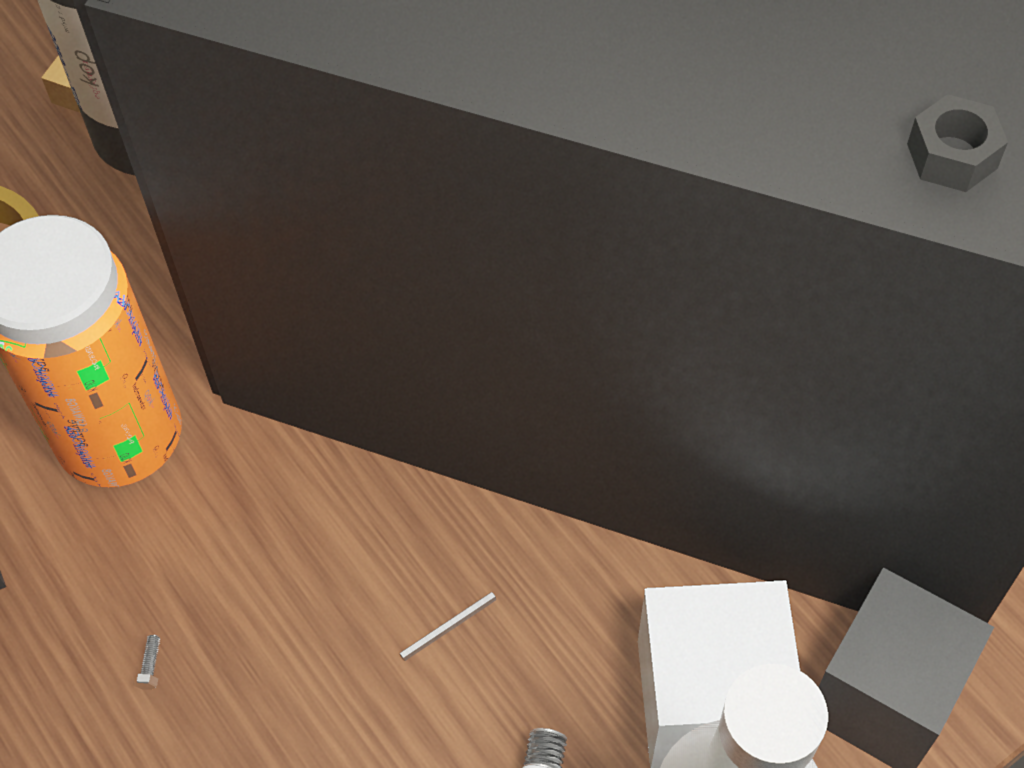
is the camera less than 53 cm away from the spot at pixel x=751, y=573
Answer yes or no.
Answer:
No
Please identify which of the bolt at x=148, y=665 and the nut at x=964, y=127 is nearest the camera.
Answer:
The nut is in front.
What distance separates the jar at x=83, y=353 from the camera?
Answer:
Maybe 65.7 cm.
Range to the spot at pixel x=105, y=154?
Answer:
Estimated at 85.5 cm.
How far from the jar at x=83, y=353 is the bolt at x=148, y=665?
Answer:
They're about 14.9 cm apart.
